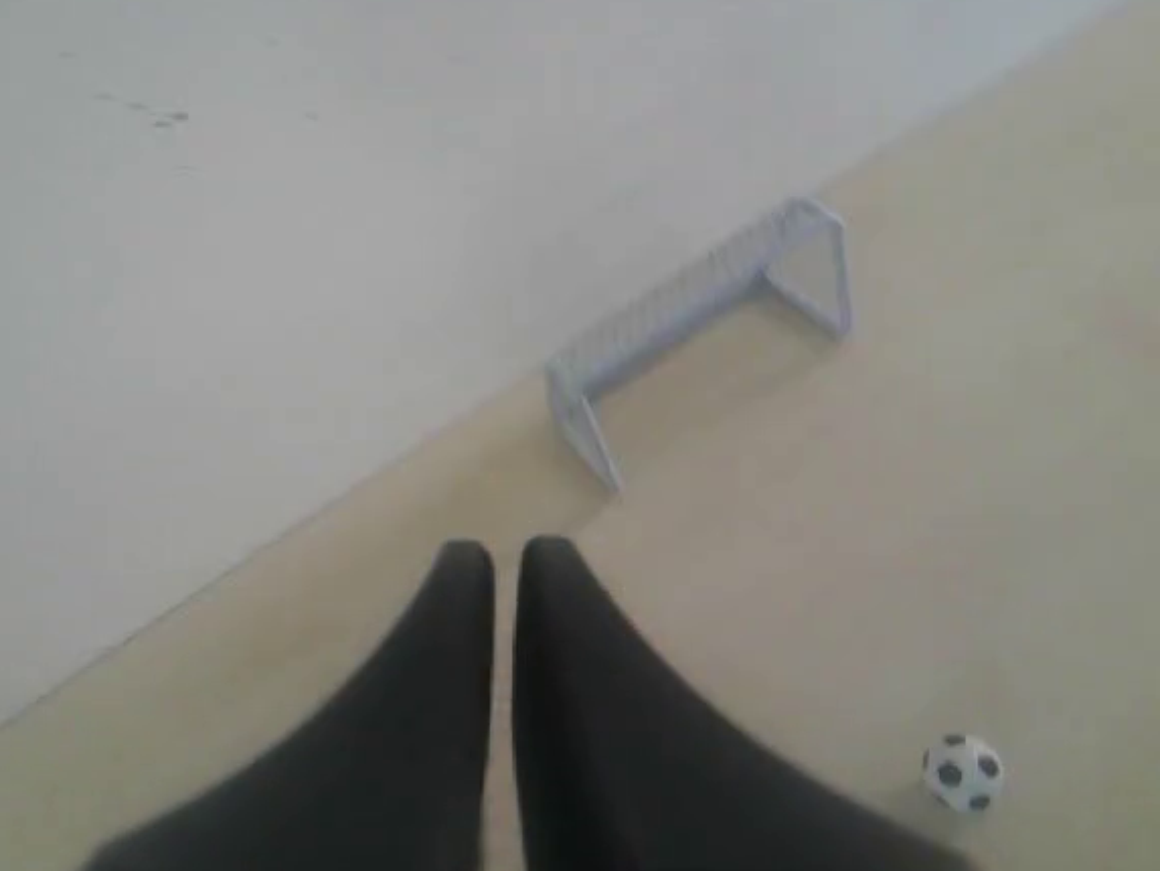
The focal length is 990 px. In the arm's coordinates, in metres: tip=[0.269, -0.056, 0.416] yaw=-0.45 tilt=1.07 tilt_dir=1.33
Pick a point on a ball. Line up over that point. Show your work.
Ball: at (962, 770)
Going straight down, the gripper lands: below the image
Error right in the image: about 0.071 m
Error up in the image: about 0.106 m
Image right, in the arm's axes = (cos(yaw), sin(yaw)) = (cos(-0.45), sin(-0.45)) = (0.900, -0.435)
Image up, in the arm's axes = (-sin(yaw), cos(yaw)) = (0.435, 0.900)
Move = error right * image right + error up * image up = 0.071 * (0.900, -0.435) + 0.106 * (0.435, 0.900) = (0.110, 0.065) m
Target = tip + move = (0.269, -0.056) + (0.110, 0.065) = (0.379, 0.009) m
Distance to move = sqrt(0.110^2 + 0.065^2) = 0.128 m
Lined up before the move (within 0.02 m)? 0.128 >= 0.02, so no
